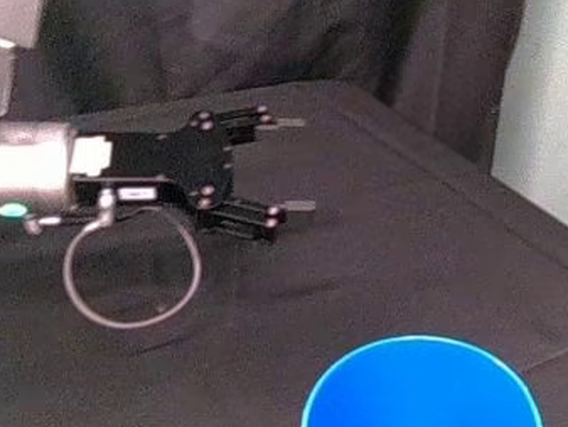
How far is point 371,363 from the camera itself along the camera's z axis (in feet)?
0.56

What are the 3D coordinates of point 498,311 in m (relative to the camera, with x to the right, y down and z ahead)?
(0.160, 0.073, 0.478)

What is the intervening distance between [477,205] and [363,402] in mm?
474

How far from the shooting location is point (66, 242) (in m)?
0.59

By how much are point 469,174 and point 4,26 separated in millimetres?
463

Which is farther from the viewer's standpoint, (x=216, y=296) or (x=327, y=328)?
(x=216, y=296)

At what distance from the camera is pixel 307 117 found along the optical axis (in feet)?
2.66

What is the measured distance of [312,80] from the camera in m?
0.92

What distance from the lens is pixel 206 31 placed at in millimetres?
842

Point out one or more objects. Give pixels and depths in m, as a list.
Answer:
- similar white label [128,191]: 0.428 m

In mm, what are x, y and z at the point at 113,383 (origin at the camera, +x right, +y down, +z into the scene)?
(-108, 110, 437)

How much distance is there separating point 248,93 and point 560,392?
59.1cm

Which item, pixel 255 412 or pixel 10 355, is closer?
pixel 255 412

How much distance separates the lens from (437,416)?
17.5 centimetres

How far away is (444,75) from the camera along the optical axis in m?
0.90

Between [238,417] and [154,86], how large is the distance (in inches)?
21.70

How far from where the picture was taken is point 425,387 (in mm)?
174

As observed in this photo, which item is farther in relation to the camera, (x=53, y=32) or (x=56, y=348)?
(x=53, y=32)
